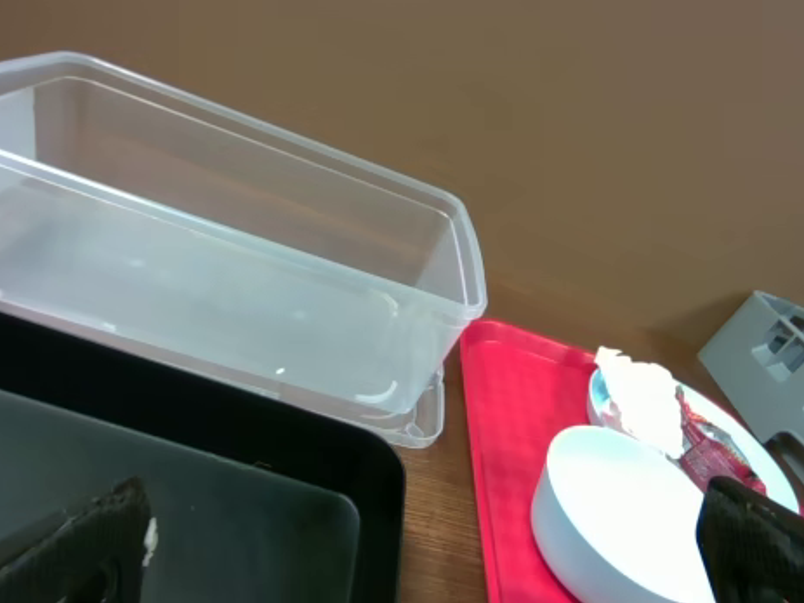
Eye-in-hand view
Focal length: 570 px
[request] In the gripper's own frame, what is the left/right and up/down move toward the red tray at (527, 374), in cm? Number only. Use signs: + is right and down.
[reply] (+8.2, +19.1)
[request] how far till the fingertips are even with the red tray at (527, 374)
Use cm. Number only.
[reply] 33.5
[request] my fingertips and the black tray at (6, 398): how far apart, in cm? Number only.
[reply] 26.9
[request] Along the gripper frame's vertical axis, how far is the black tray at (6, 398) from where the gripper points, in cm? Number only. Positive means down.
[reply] +8.7
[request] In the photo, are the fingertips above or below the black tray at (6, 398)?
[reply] below
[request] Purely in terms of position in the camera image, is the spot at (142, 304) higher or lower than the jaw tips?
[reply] higher
